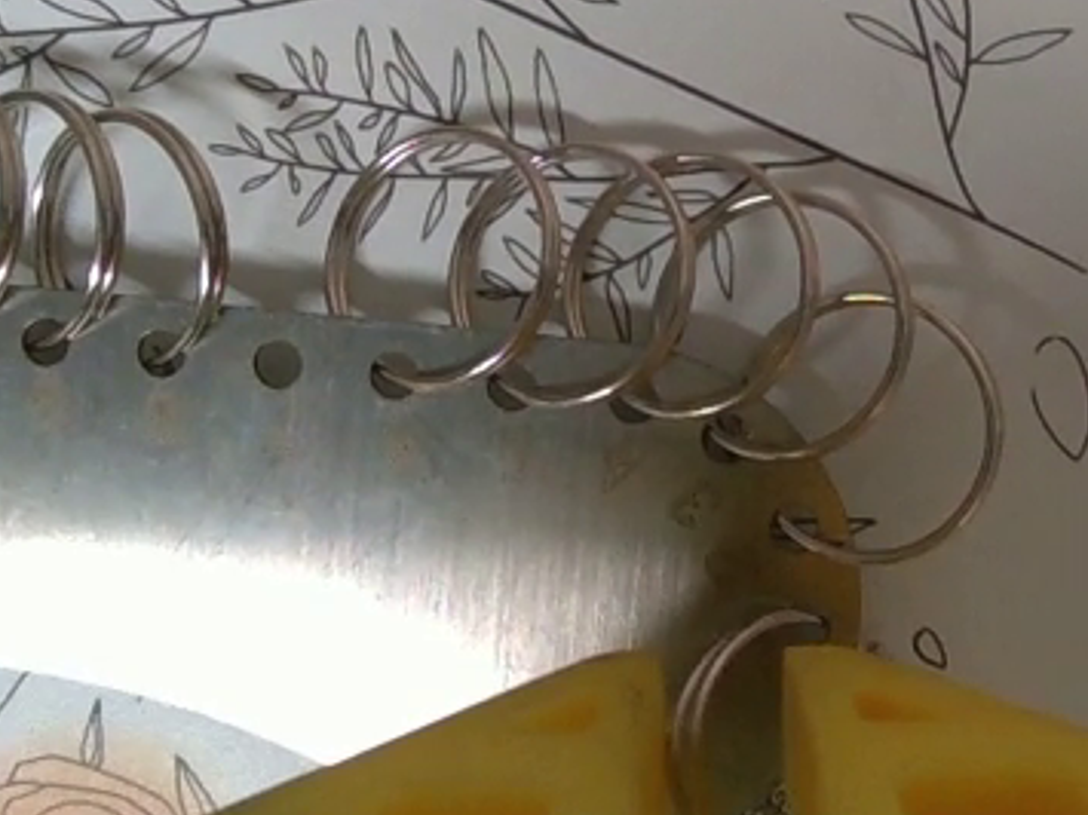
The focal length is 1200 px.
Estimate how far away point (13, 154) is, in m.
0.108
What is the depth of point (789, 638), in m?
0.104
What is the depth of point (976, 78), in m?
0.106
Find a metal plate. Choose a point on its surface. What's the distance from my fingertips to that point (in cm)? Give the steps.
Where the fingertips would meet: at (726, 703), depth ≈ 9.3 cm
Metal plate: at (317, 562), depth ≈ 10.6 cm
Ahead = object depth − fingertip depth = 10.6 − 9.3 = 1.3 cm
Right of the fingertips ≈ -3.6 cm
Down from the fingertips ≈ -0.8 cm
Straight-line distance = √(ahead² + right² + down²) = √(1.3² + (-3.6)² + (-0.8)²) = 3.9 cm
